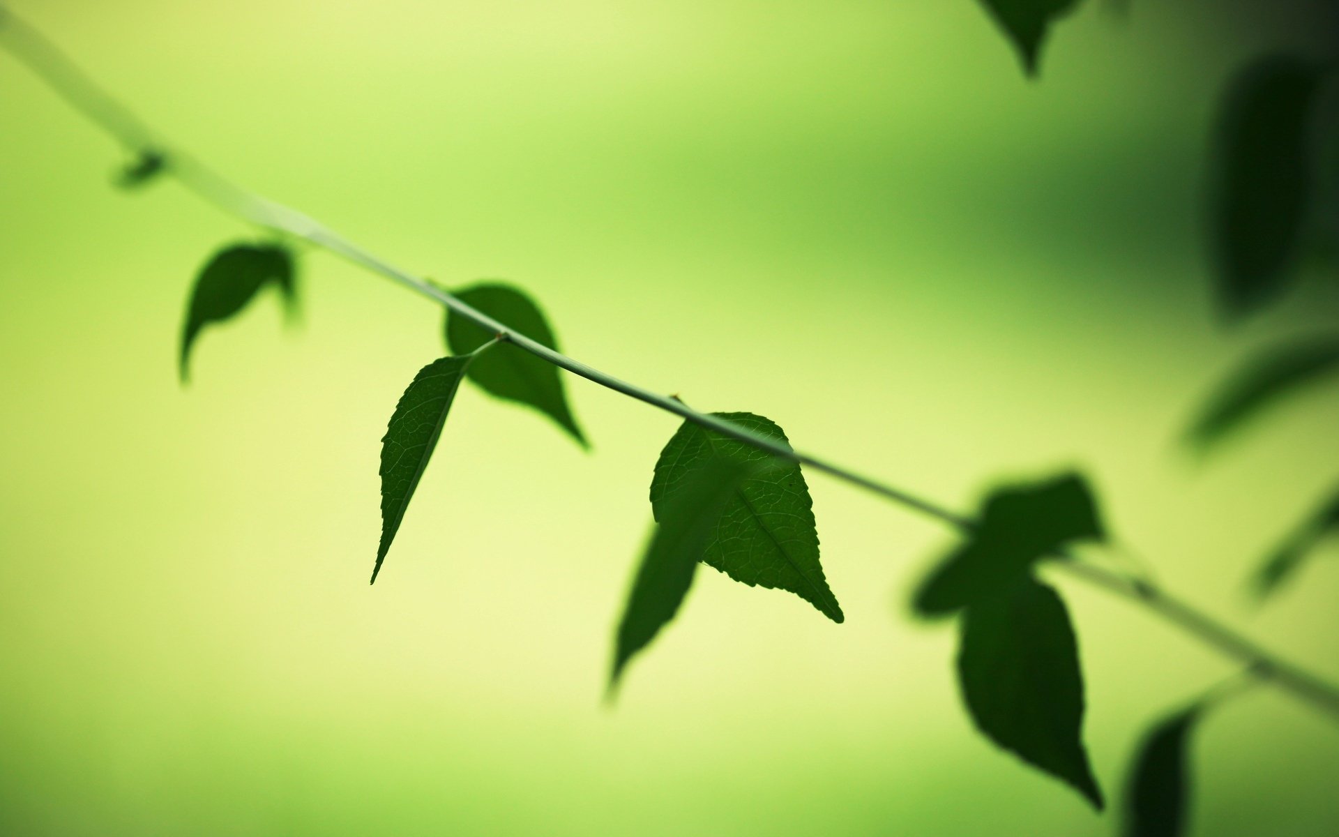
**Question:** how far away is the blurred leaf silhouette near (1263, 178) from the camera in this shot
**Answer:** 213 mm.

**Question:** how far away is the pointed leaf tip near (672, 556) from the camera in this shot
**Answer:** 216 mm.

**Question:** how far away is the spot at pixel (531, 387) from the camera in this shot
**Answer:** 317 mm.

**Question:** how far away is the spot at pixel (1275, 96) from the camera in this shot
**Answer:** 218 mm.

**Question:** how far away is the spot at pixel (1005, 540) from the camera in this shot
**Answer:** 225 mm.

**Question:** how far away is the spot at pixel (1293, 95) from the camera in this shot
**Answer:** 218 mm.

